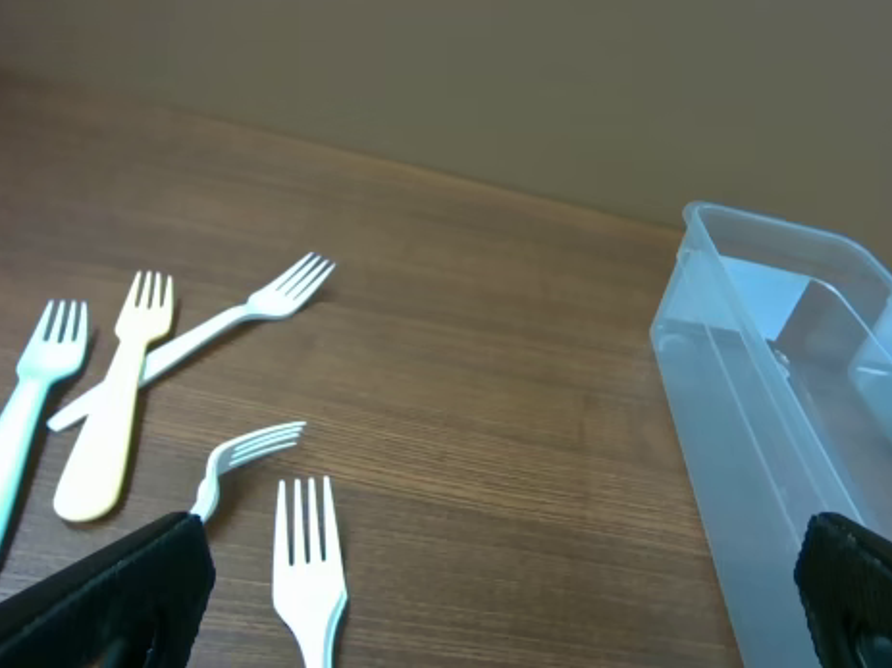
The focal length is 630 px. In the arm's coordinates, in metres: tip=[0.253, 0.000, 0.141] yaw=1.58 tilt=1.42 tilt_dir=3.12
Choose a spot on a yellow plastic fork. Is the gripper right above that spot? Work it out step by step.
Yellow plastic fork: pixel (91, 482)
Where the gripper would land: below the image
Error right in the image ~ -0.136 m
Error up in the image ~ 0.108 m
Image right, in the arm's axes = (cos(yaw), sin(yaw)) = (cos(1.58), sin(1.58)) = (-0.009, 1.000)
Image up, in the arm's axes = (-sin(yaw), cos(yaw)) = (-1.000, -0.009)
Move = error right * image right + error up * image up = -0.136 * (-0.009, 1.000) + 0.108 * (-1.000, -0.009) = (-0.107, -0.137) m
New position = tip + move = (0.253, 0.000) + (-0.107, -0.137) = (0.146, -0.137) m
Length of the move = sqrt((-0.107)**2 + (-0.137)**2) = 0.174 m
Lined up (within 0.02 m)? 0.174 >= 0.02, so no
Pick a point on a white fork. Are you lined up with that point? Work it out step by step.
White fork: pixel (309, 582)
Where the gripper would land: below the image
Error right in the image ~ -0.041 m
Error up in the image ~ 0.081 m
Image right, in the arm's axes = (cos(yaw), sin(yaw)) = (cos(1.58), sin(1.58)) = (-0.009, 1.000)
Image up, in the arm's axes = (-sin(yaw), cos(yaw)) = (-1.000, -0.009)
Move = error right * image right + error up * image up = -0.041 * (-0.009, 1.000) + 0.081 * (-1.000, -0.009) = (-0.081, -0.042) m
New position = tip + move = (0.253, 0.000) + (-0.081, -0.042) = (0.172, -0.042) m
Length of the move = sqrt((-0.081)**2 + (-0.042)**2) = 0.091 m
Lined up (within 0.02 m)? 0.091 >= 0.02, so no
